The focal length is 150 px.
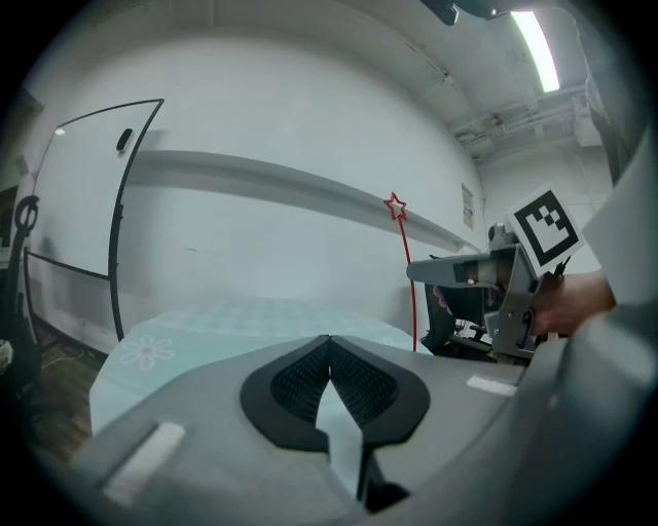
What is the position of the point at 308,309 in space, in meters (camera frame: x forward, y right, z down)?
(0.799, -0.107, 0.260)

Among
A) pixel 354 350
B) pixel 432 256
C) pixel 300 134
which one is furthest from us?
pixel 432 256

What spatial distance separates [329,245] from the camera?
3.329ft

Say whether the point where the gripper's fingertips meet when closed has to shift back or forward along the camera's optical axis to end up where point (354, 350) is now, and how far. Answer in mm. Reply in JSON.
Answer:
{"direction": "back", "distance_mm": 25}

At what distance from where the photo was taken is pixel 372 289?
3.840 feet

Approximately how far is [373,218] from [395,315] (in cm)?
87.5

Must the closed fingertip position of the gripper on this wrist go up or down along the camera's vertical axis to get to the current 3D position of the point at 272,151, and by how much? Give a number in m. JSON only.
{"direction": "up", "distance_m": 0.634}

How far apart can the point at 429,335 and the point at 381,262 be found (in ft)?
2.110

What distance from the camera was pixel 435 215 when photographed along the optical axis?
4.081ft

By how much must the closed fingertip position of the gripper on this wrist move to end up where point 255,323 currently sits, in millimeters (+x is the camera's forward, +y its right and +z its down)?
(436, -293, 189)

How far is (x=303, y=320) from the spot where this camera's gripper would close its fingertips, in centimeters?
60.3

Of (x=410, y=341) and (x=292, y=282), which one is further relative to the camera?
(x=292, y=282)

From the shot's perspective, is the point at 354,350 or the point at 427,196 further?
the point at 427,196

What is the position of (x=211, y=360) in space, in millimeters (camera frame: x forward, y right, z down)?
(294, -295, 249)

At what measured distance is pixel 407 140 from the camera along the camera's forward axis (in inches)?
42.81

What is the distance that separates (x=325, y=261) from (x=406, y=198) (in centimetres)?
79.2

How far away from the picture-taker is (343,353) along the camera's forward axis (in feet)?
0.295

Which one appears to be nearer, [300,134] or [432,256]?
[300,134]

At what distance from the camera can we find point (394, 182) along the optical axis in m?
1.024

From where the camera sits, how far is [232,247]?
79.1 cm

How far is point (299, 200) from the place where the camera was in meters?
0.924

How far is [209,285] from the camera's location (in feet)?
2.445

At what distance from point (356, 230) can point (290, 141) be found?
71.0cm

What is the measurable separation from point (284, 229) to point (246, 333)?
617mm

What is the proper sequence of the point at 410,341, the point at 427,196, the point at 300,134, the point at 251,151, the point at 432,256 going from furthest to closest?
the point at 427,196 → the point at 432,256 → the point at 300,134 → the point at 251,151 → the point at 410,341

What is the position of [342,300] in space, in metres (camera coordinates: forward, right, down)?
(1.072, 0.098, 0.280)

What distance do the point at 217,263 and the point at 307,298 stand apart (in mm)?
581
